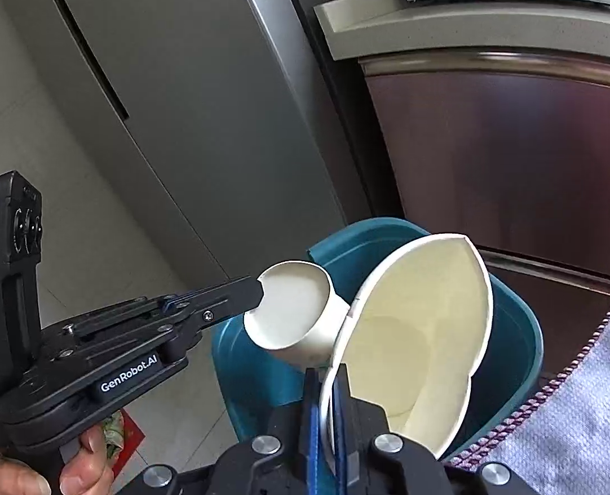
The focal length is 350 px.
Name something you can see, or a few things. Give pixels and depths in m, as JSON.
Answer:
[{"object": "squashed cup", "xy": [418, 348], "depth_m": 0.145}]

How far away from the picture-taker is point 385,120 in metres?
0.469

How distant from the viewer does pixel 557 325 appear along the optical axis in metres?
0.499

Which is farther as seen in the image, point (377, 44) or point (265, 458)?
point (377, 44)

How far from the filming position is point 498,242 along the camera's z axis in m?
0.491

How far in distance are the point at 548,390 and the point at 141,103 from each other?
2.500 feet

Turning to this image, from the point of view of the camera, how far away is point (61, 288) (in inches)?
40.40

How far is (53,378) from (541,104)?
0.468 metres

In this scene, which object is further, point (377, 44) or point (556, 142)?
point (377, 44)

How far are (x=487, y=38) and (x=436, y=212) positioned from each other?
30.4 centimetres

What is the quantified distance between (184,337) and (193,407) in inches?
45.62

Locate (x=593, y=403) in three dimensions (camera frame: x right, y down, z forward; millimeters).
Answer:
(101, 51, 80)

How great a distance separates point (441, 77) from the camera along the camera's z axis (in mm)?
369

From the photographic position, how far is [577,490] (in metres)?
0.062

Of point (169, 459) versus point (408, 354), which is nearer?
point (408, 354)

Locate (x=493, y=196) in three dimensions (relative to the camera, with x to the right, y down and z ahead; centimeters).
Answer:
(26.9, -8.1, 44.4)

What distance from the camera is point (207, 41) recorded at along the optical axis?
1.354 ft

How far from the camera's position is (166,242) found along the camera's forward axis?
117.9cm
